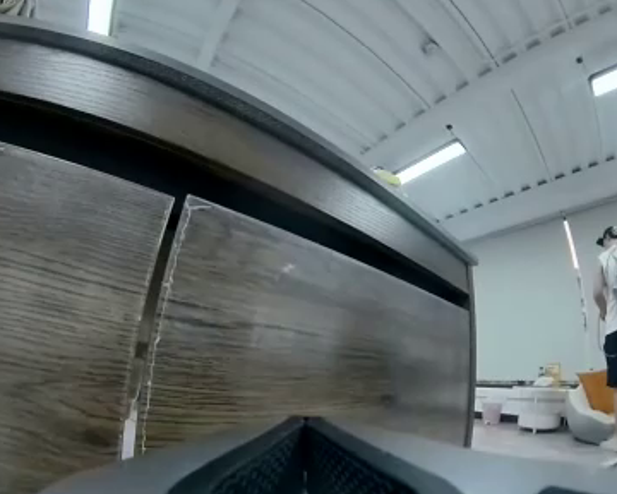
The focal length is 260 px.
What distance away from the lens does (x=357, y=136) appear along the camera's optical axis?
2.779 meters

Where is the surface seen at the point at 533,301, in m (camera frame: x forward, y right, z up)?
(2.719, 2.906, -0.578)

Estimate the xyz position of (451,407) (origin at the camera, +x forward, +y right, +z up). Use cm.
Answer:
(24.8, 17.2, -18.2)

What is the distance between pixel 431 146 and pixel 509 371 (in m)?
2.904

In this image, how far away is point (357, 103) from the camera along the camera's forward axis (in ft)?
7.887

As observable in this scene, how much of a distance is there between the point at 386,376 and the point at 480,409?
353.5cm

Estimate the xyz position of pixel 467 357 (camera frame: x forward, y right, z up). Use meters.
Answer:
(0.295, 0.212, -0.139)

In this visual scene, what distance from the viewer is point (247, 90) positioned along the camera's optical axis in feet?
7.713

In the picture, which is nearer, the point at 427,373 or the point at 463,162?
the point at 427,373

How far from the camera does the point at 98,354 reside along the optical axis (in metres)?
0.091

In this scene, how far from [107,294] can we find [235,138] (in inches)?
4.95

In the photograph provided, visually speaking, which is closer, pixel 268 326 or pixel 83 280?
pixel 83 280

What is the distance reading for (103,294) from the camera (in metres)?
0.101

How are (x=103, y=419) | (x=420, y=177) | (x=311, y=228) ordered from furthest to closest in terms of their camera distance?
(x=420, y=177) → (x=311, y=228) → (x=103, y=419)

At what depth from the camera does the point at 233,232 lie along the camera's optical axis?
0.509ft

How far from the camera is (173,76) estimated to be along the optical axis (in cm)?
15.3

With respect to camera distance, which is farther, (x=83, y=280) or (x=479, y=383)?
(x=479, y=383)

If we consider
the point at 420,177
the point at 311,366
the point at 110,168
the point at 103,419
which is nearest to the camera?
the point at 103,419

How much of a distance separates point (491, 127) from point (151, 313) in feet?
10.502

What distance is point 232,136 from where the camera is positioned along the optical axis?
16.9 centimetres

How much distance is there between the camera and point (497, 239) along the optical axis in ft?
11.104

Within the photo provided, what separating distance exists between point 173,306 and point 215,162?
9.1cm

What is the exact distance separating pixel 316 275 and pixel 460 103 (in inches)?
106.96
